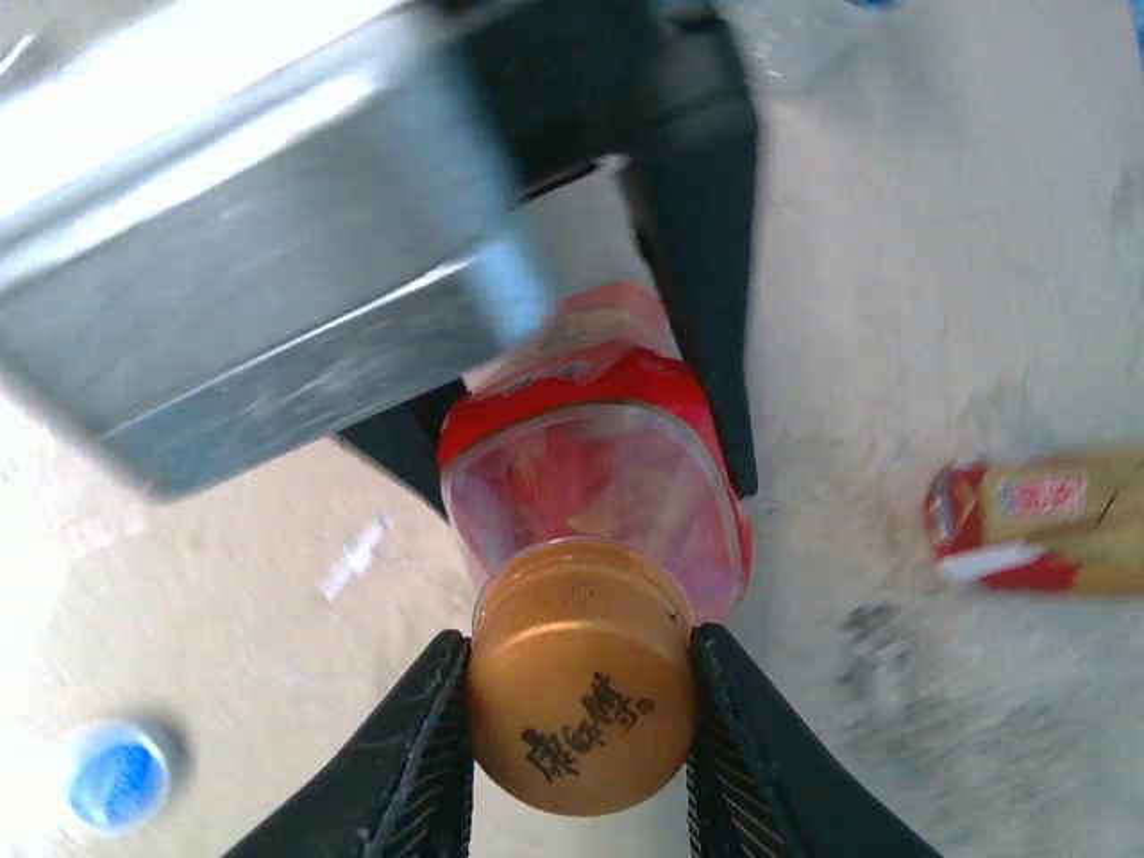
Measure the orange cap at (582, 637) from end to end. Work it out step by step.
Physical size ≈ 3.5 cm
Edge pixels: (582, 540), (582, 814)
Apparent size = 814 - 540 = 274 px
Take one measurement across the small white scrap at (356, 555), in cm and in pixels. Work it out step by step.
Physical size ≈ 3.5 cm
Edge pixels: (331, 601), (379, 517)
Apparent size = √((379 - 331)² + (601 - 517)²) = 97 px
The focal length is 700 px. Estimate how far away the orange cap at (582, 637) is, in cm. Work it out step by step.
Depth = focal length × physical size / apparent size = 700 × 3.5 / 274 = 8.9 cm
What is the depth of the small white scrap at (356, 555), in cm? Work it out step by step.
Depth = focal length × physical size / apparent size = 700 × 3.5 / 97 = 25.3 cm
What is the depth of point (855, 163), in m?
0.38
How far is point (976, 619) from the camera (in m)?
0.36
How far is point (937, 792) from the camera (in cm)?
33.9
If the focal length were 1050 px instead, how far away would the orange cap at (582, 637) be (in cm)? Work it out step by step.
Depth = focal length × physical size / apparent size = 1050 × 3.5 / 274 = 13.4 cm
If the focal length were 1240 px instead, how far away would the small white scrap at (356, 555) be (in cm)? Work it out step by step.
Depth = focal length × physical size / apparent size = 1240 × 3.5 / 97 = 44.7 cm
